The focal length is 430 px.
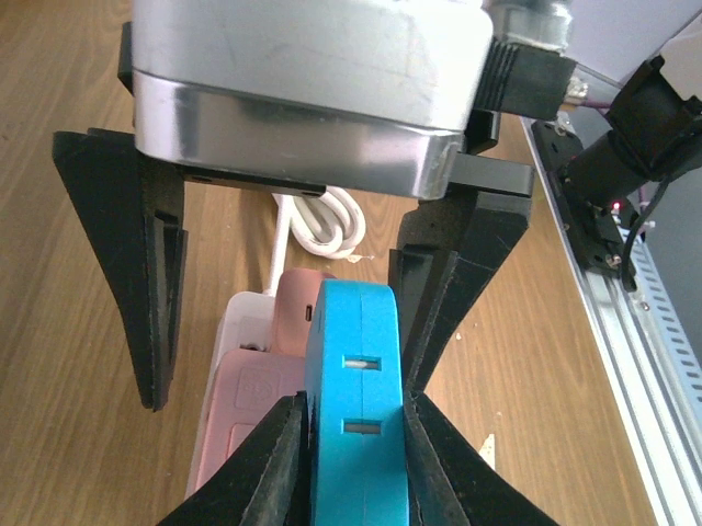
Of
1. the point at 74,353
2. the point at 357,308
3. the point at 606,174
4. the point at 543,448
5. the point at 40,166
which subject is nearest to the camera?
the point at 357,308

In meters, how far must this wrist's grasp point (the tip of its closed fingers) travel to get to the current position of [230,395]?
0.051

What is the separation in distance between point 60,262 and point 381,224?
20.2cm

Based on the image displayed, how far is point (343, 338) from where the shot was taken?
0.090 metres

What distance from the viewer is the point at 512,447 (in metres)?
0.270

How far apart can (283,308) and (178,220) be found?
54mm

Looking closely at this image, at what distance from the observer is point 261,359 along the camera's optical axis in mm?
139

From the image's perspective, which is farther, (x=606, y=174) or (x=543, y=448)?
(x=606, y=174)

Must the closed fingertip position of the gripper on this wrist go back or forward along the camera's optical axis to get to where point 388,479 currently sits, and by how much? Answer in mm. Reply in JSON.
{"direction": "back", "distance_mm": 20}

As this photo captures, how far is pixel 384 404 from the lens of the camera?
0.271 feet

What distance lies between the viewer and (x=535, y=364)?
0.314m

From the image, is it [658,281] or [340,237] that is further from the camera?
[658,281]

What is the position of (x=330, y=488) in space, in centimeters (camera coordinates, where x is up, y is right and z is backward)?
(-3.8, -0.3, -7.3)

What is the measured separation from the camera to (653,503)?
295mm

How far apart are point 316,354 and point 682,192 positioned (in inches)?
24.81

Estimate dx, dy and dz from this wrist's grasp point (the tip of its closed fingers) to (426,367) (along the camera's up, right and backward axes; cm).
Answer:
(0.3, 2.4, -4.1)

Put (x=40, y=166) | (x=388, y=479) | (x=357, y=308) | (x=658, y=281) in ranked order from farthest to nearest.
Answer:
(x=658, y=281) > (x=40, y=166) > (x=357, y=308) > (x=388, y=479)

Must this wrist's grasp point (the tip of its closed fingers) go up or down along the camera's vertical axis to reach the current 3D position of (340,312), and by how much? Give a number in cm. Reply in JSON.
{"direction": "up", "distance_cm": 2.4}

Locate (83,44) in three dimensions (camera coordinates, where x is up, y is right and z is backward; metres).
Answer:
(0.152, -0.181, -0.290)

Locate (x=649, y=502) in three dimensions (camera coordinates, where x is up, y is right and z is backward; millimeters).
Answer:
(-162, 207, -294)

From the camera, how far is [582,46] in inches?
25.23

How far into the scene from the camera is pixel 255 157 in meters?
0.082

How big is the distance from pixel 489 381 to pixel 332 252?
13.8 centimetres

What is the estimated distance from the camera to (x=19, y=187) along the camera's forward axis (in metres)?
0.225

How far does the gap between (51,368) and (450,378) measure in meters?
0.218

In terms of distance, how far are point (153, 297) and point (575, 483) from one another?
11.35 inches
